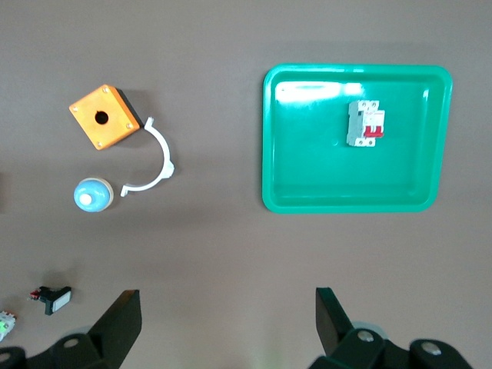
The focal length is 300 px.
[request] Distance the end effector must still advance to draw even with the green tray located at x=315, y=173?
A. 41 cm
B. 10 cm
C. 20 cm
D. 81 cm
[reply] A
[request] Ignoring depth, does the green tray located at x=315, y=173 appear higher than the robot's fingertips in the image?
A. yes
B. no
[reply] A
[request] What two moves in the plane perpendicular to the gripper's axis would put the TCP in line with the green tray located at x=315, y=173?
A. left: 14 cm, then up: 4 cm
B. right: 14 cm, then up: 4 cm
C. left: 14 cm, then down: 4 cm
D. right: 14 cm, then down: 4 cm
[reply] B
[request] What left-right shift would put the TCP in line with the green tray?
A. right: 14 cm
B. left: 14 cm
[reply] A
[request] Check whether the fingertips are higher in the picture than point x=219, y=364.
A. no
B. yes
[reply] B
